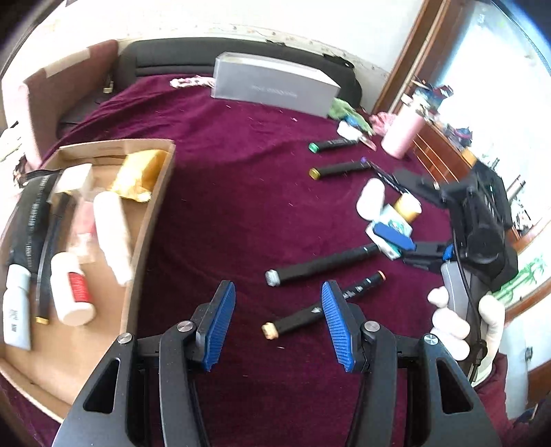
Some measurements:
(1) How do the surface at <205, 309> and the surface at <314, 365> compare, which is closer to the camera?
Solution: the surface at <205, 309>
(2) How far are the surface at <283, 249> and the surface at <205, 309> from each other? Round it.
Solution: ~5 in
(3) In this picture, how far from the camera is the surface at <301, 80>? Round it.
Solution: ~15 in
(4) Next: the surface at <151, 265> or the surface at <283, 249>, which is closer to the camera?
Solution: the surface at <151, 265>
(5) the depth at the surface at <387, 135>? Round it.
Solution: ~18 in
(6) What is the distance between the camera and the surface at <215, 397>? Round it.
Solution: ~5 in
